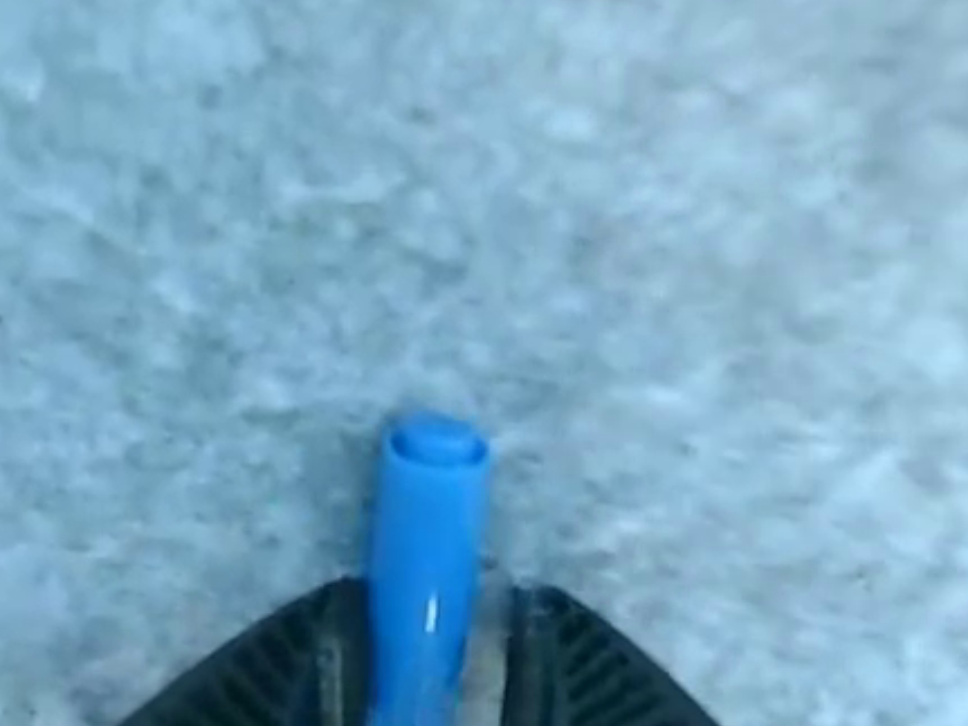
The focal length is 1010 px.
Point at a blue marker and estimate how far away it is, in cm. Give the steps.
Position in the image: (425, 545)
Edge pixels: (370, 684), (457, 694)
Apparent size = √((457 - 370)² + (694 - 684)²) = 88 px
True size ≈ 1.0 cm
Depth = focal length × true size / apparent size = 1010 × 1.0 / 88 = 11.5 cm
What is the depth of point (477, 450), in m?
0.11
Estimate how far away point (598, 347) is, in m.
0.11
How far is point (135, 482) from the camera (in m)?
0.12
